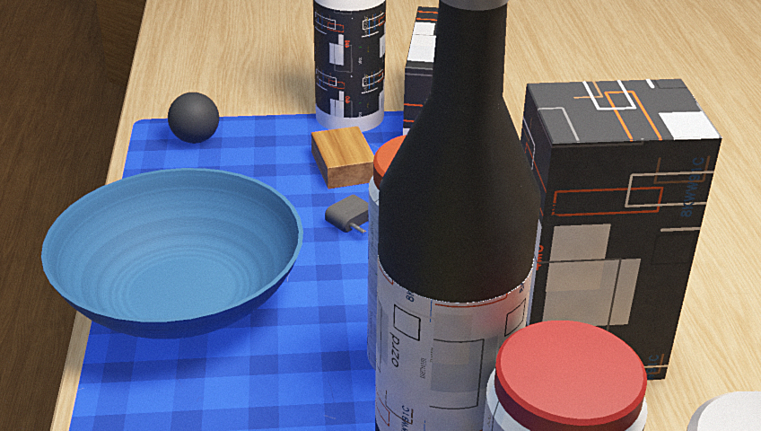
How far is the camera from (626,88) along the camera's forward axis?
1.936 feet

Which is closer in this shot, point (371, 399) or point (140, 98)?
point (371, 399)

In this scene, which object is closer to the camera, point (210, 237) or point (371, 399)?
point (371, 399)

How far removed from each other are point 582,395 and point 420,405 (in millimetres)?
94

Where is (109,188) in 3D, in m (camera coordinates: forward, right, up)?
(0.732, -0.191, 0.019)

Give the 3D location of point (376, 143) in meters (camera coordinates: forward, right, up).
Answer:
(0.879, -0.003, 0.061)

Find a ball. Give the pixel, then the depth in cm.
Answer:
(193, 118), 84.6 cm

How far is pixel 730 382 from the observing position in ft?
2.13

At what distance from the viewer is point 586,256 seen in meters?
0.59

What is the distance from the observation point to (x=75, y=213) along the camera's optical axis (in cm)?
71.2

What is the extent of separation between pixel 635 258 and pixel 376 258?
0.15 meters

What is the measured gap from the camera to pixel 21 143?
2.16 metres

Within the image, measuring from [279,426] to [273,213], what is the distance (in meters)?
0.17

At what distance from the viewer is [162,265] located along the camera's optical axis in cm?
73.1

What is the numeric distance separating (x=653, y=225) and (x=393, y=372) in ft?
0.57

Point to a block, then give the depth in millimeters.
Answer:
(343,156), 821 millimeters

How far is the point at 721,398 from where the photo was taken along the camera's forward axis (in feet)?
1.59

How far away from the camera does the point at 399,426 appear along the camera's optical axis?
1.760ft

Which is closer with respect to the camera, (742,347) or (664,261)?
(664,261)
